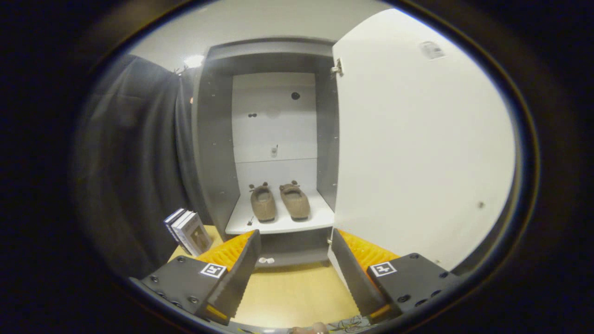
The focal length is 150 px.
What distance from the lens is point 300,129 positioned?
588 mm

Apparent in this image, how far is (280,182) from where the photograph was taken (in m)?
0.645

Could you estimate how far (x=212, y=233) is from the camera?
0.692 metres

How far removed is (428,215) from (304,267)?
22.64 inches

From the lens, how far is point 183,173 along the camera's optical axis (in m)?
0.743

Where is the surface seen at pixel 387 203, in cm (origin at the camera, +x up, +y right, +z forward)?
(-5.6, 13.6, 21.0)

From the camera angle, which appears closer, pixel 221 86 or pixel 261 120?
pixel 221 86

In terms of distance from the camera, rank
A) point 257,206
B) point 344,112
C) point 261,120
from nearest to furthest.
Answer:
point 344,112 < point 257,206 < point 261,120

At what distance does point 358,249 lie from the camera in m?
0.099

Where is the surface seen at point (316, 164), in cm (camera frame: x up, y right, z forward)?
(3.9, 6.5, 63.4)

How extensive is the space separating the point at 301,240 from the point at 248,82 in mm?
764

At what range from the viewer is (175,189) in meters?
0.698

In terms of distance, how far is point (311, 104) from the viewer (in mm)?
556

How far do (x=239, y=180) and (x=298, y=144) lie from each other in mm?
305

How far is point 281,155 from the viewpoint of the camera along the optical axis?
2.008 ft

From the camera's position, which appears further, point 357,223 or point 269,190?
point 269,190

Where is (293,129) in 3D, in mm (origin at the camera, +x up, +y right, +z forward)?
(201, -29, 584)

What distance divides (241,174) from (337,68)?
0.559 meters

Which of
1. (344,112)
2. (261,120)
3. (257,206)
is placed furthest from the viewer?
(261,120)

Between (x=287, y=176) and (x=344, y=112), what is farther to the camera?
(x=287, y=176)

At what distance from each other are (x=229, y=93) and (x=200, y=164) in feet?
1.196

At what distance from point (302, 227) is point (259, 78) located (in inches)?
24.85

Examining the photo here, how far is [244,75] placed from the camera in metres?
0.453
